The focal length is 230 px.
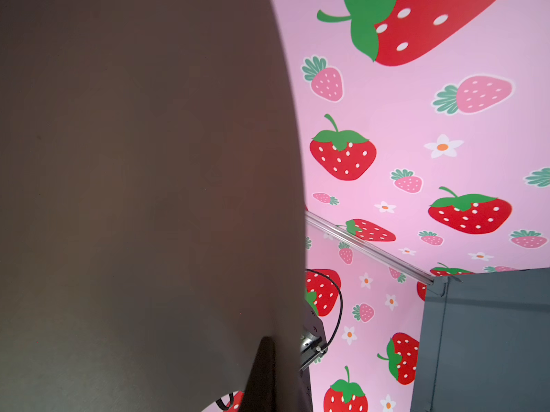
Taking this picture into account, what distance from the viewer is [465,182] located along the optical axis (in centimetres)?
48.8

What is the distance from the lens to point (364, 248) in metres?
0.94

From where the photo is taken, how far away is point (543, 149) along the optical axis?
14.58 inches

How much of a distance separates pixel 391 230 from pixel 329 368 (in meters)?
0.52

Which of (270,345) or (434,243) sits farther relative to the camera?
(434,243)

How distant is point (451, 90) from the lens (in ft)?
1.18

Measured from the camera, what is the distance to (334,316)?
859 millimetres

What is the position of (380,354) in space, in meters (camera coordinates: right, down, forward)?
(0.407, 0.537, 0.860)

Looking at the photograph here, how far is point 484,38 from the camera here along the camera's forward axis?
0.971 ft

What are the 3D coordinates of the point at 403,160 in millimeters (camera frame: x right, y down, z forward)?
(290, -94, 514)

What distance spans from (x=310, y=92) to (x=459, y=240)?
59.1 cm

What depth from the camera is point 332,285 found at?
2.914 feet

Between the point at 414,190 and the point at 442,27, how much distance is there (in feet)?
1.15

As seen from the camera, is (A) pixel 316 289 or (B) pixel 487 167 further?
(A) pixel 316 289

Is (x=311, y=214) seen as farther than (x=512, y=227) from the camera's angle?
Yes

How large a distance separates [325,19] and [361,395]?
3.484ft

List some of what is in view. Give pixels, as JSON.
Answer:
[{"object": "cover", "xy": [119, 178]}]

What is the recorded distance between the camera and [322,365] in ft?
2.71
